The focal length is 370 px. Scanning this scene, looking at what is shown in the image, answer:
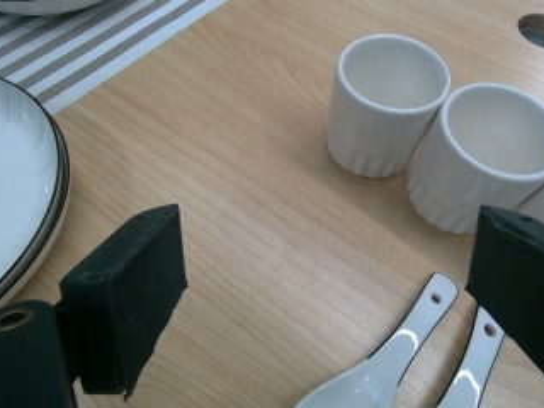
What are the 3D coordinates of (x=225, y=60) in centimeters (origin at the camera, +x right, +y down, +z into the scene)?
(-3.7, -11.6, 29.9)

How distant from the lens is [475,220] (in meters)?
0.20

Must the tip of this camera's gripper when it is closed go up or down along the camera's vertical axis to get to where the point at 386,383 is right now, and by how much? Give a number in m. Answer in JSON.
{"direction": "down", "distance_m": 0.079}

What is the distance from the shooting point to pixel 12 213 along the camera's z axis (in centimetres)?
22.0

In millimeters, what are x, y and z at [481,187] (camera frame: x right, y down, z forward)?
(103, -8, 174)

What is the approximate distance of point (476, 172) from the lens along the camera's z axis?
0.554ft

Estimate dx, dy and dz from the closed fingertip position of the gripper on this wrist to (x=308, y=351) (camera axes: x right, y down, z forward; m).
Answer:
(0.004, 0.069, 0.082)

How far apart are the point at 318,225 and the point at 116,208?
0.13m

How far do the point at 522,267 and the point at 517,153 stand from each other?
0.15 meters

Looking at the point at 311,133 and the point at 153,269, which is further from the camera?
the point at 311,133

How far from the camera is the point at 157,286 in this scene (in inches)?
3.26

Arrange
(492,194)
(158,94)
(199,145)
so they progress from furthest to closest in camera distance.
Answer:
1. (158,94)
2. (199,145)
3. (492,194)

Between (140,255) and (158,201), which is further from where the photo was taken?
(158,201)

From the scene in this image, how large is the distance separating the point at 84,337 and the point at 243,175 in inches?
7.26

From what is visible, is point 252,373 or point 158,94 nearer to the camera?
point 252,373

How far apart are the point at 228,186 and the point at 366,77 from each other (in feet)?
0.37

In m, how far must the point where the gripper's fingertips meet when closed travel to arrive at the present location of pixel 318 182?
0.13

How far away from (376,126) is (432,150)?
3.2 cm

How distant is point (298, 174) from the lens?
0.807ft

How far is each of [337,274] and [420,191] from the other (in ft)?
0.23

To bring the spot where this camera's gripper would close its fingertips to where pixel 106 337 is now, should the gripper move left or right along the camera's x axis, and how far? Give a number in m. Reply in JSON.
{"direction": "left", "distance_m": 0.045}

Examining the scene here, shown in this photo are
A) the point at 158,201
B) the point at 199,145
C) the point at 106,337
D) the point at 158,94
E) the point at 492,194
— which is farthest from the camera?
the point at 158,94

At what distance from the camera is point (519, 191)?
0.17 meters

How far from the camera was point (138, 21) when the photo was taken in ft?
1.06

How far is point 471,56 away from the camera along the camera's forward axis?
0.985 ft

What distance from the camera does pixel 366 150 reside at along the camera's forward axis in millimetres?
214

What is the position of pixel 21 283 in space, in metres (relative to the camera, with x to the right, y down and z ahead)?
(-0.124, 0.039, 0.188)
